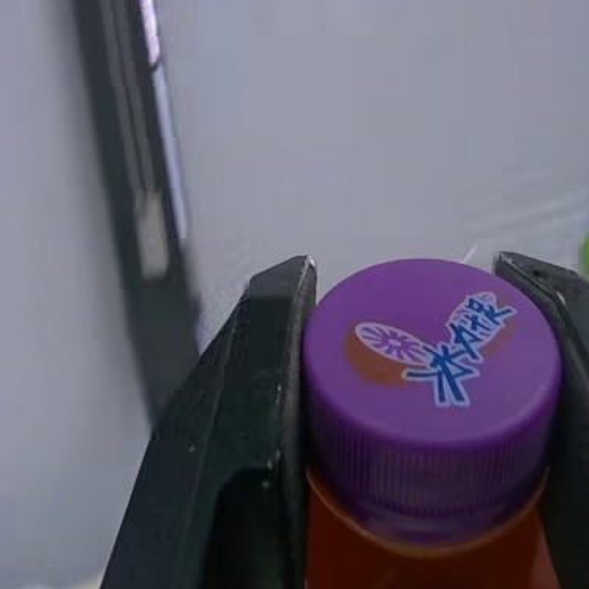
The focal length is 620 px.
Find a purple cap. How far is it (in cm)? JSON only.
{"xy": [433, 362], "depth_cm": 6.9}
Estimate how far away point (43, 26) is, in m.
0.563
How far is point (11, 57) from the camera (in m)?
0.551
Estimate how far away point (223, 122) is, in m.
0.686
